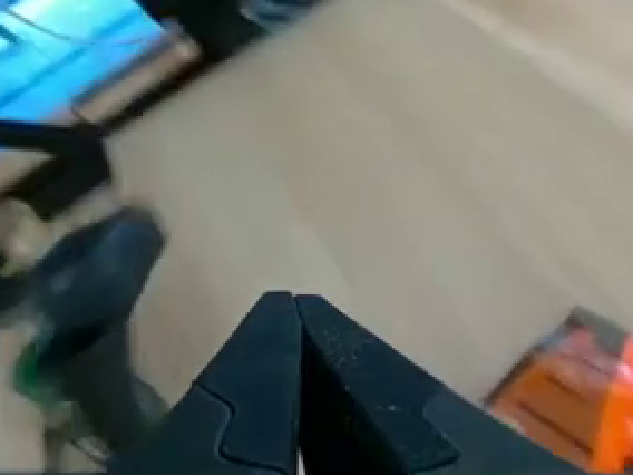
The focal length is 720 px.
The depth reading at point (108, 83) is 74.9 cm.
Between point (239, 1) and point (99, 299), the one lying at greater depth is point (239, 1).
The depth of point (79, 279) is 22.6 cm.
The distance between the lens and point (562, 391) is 20.8 cm.
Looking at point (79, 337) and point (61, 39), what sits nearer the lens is point (79, 337).
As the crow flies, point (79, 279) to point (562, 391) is 14.7 cm.
